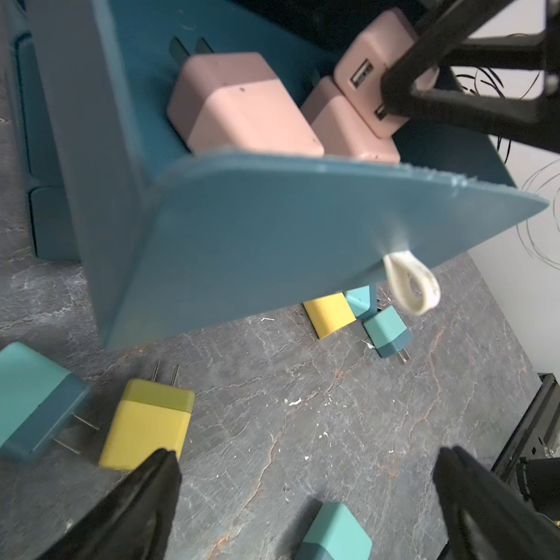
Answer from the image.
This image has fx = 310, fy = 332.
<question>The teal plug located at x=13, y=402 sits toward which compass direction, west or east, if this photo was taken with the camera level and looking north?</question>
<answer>west</answer>
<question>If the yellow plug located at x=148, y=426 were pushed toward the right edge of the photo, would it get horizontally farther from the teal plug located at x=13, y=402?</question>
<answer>yes</answer>
